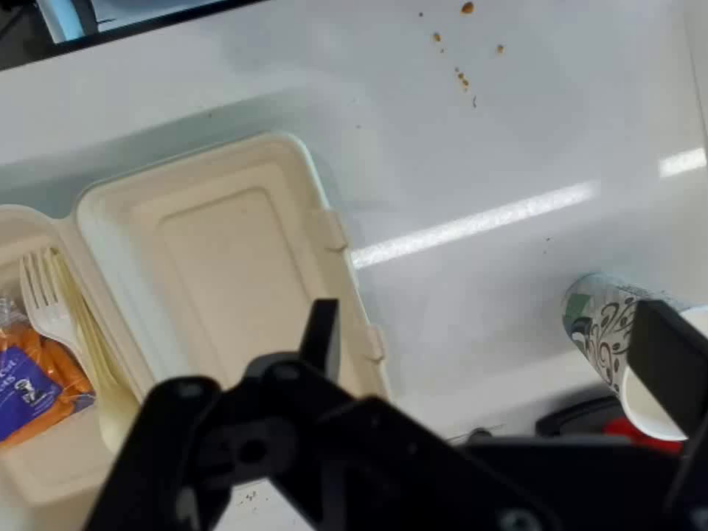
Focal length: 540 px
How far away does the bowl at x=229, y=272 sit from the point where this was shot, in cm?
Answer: roughly 37.5 centimetres
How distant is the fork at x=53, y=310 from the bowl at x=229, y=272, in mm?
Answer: roughly 113 millimetres
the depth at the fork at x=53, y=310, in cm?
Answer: roughly 36.0 centimetres
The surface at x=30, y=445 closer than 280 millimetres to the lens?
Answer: no
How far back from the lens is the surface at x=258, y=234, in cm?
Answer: roughly 37.0 centimetres
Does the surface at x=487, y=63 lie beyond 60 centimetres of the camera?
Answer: no
